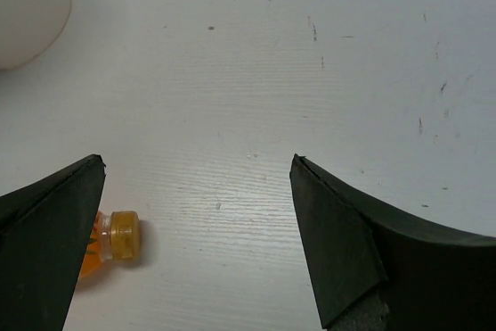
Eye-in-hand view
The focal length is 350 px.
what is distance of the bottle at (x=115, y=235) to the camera 0.272 m
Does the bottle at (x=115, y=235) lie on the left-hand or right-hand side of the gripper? left
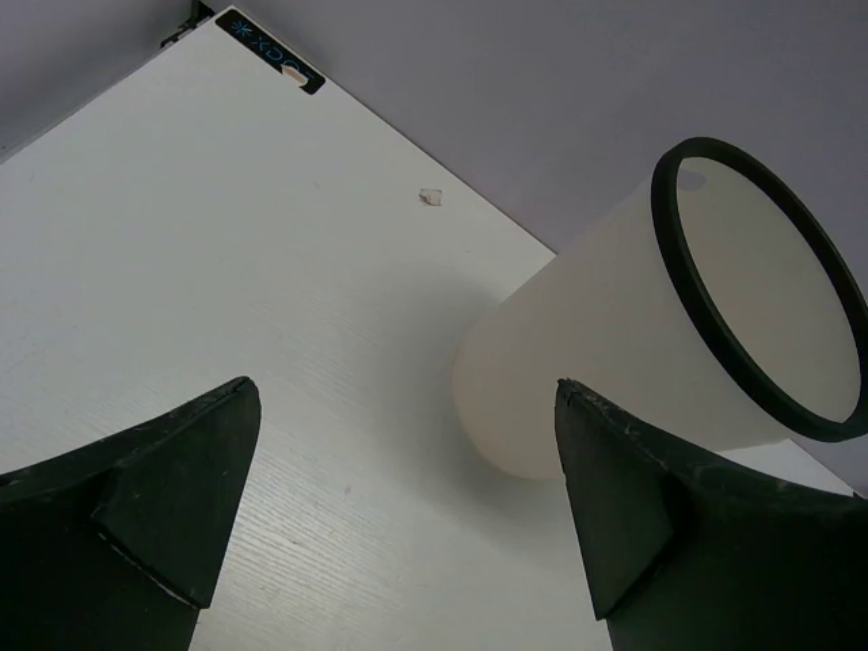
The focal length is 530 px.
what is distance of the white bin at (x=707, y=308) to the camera 0.254 m
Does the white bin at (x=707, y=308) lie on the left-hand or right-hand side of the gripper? right
